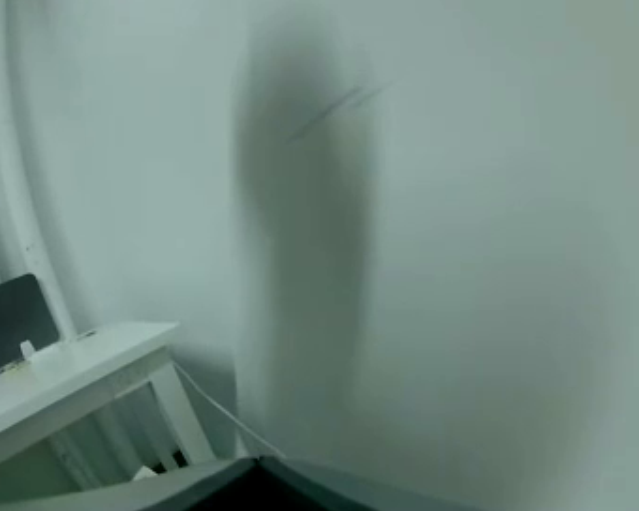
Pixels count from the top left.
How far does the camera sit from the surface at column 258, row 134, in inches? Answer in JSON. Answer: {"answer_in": 16.1}
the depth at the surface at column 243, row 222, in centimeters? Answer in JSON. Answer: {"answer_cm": 47.1}
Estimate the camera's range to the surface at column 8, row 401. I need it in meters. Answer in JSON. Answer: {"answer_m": 0.241}
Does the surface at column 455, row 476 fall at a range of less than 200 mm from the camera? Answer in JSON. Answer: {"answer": false}
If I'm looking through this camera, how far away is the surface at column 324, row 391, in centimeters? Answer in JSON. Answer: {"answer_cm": 46.9}
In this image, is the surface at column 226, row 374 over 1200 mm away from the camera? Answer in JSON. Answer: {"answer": false}
